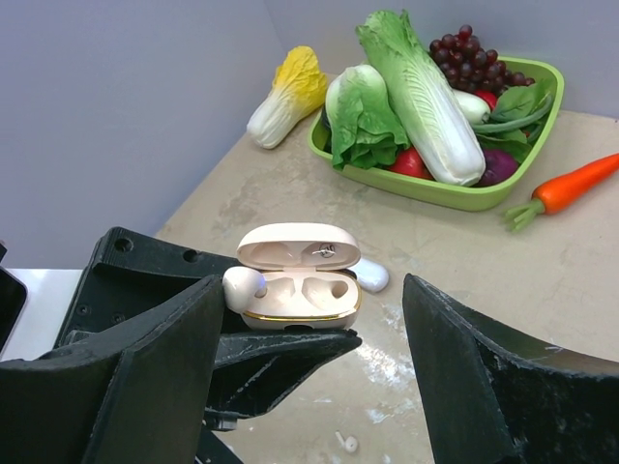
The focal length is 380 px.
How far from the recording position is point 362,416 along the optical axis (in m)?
0.464

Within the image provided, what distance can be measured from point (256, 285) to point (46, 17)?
628 millimetres

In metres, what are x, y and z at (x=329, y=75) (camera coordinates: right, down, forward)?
(0.028, -0.372, 0.870)

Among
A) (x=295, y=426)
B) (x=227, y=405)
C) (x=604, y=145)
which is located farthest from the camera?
(x=604, y=145)

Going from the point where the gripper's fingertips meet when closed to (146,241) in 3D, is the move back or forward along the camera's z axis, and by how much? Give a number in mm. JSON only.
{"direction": "forward", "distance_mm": 39}

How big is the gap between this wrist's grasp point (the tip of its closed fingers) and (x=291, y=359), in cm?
4.6

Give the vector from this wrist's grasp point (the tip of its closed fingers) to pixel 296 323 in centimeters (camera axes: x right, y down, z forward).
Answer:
(-0.7, 1.8, 1.2)

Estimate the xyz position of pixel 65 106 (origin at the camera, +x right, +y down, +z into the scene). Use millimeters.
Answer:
(-401, -209, 599)

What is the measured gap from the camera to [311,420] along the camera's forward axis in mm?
481

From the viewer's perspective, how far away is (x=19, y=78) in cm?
54.4

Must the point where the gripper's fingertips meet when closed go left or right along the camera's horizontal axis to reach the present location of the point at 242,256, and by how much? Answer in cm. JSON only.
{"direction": "left", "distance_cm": 3.1}

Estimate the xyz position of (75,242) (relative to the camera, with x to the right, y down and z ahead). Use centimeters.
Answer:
(-43.7, 0.8, 68.3)

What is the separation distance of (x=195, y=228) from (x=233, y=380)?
597 mm

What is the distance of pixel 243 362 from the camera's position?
0.166 m

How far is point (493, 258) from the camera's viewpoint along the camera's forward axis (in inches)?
20.38

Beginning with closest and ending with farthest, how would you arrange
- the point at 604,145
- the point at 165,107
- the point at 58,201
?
the point at 604,145 < the point at 58,201 < the point at 165,107

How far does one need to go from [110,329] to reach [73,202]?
683mm

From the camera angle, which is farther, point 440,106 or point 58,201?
point 58,201

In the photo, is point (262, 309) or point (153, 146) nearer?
point (262, 309)

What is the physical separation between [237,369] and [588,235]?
511 millimetres

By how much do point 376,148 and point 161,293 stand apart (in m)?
0.408

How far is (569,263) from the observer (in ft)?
1.583

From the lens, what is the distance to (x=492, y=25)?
579 millimetres

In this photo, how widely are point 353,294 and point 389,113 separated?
418 millimetres

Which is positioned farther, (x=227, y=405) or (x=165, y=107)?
(x=165, y=107)

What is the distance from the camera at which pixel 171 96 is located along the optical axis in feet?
2.392

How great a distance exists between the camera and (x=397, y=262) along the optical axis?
561 mm
